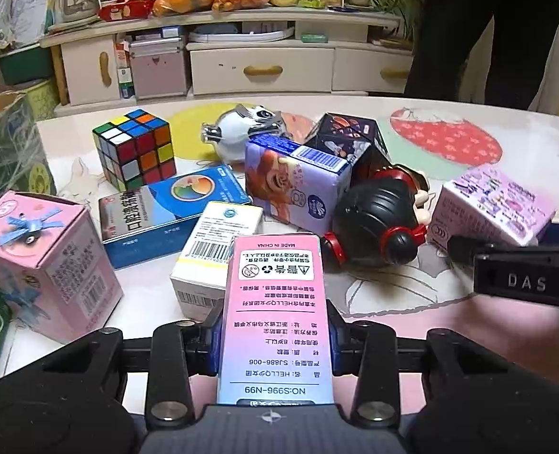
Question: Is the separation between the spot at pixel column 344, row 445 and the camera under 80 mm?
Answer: yes

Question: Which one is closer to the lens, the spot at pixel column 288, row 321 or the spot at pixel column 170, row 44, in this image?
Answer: the spot at pixel column 288, row 321

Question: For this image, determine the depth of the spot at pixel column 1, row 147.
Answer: 185 mm

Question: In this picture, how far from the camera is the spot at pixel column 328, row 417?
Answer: 59 mm

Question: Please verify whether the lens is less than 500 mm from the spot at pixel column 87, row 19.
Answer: no

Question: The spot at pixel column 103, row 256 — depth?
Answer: 189 mm

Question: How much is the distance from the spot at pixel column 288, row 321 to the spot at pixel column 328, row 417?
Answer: 45 mm

